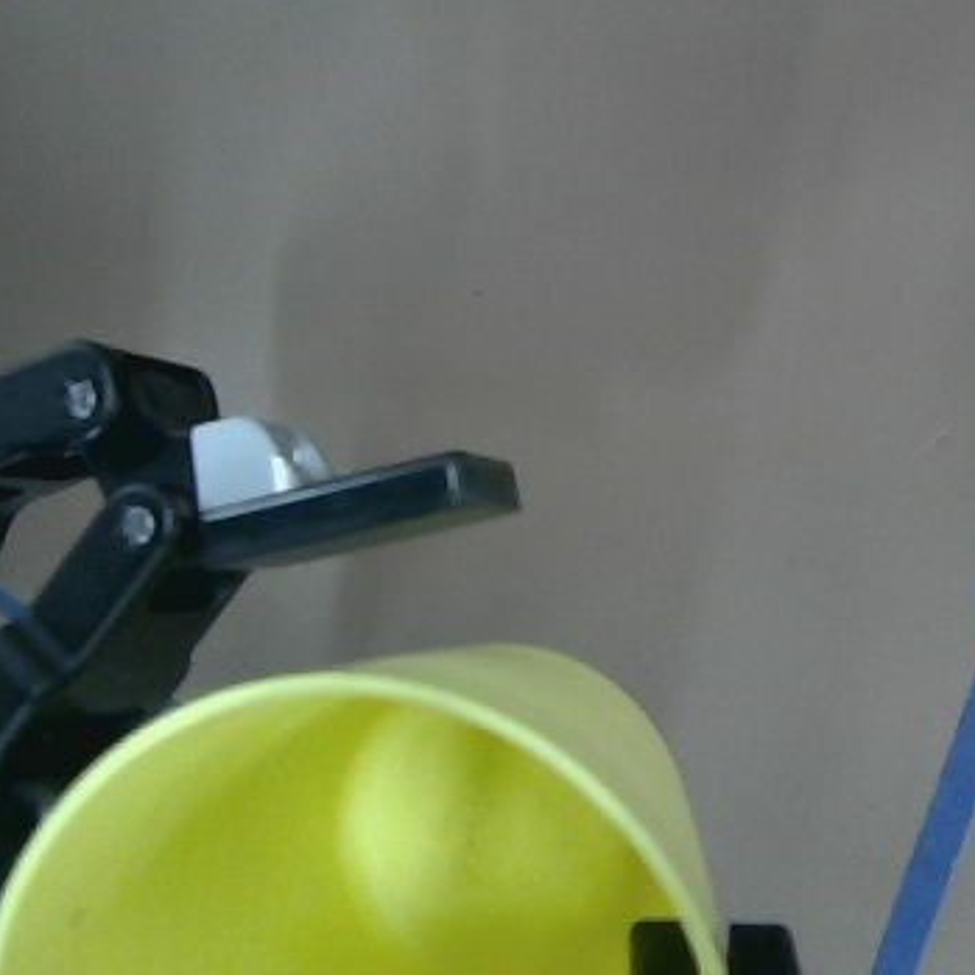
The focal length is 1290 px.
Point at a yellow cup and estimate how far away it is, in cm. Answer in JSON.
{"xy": [453, 808], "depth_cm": 20.7}
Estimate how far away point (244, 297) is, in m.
0.384
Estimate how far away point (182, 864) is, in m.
0.175
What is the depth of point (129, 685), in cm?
19.1
